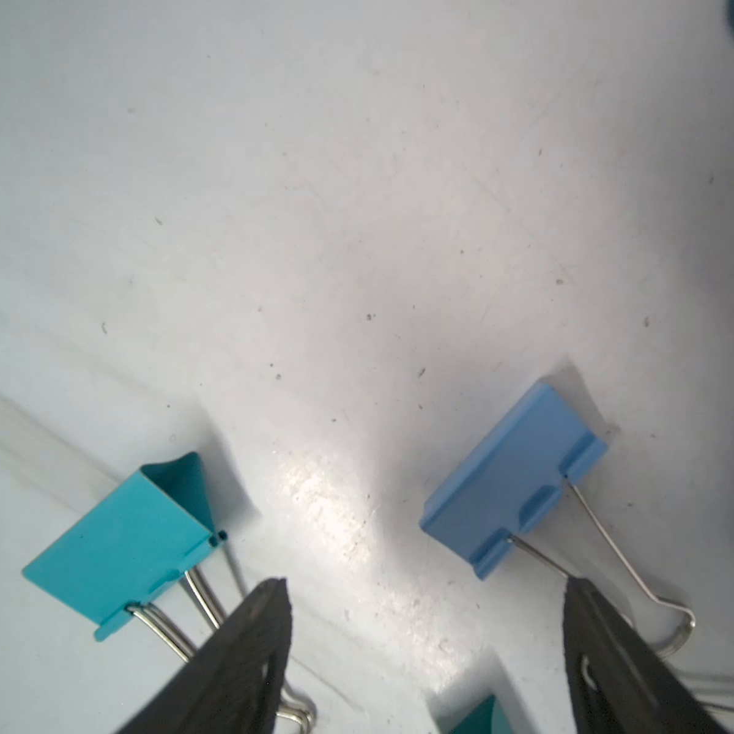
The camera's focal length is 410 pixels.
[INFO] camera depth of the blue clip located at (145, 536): 12.3 centimetres
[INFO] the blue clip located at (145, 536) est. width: 3.1 centimetres
